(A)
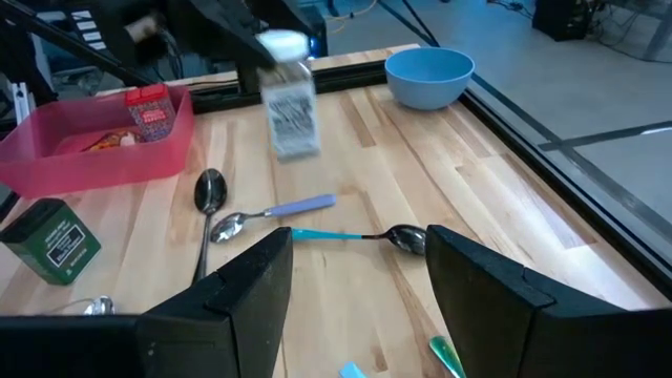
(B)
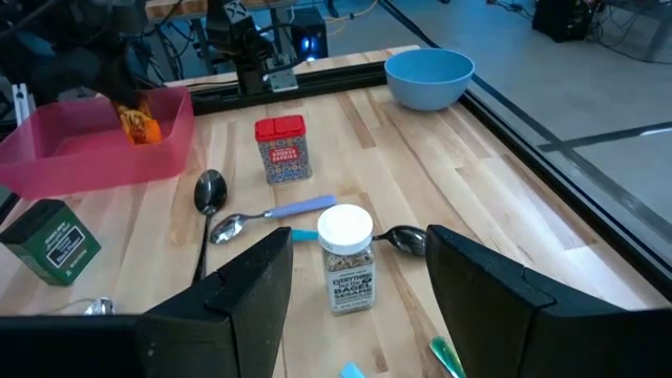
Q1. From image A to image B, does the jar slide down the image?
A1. yes

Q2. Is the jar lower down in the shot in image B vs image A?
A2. yes

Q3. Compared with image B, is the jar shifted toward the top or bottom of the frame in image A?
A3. top

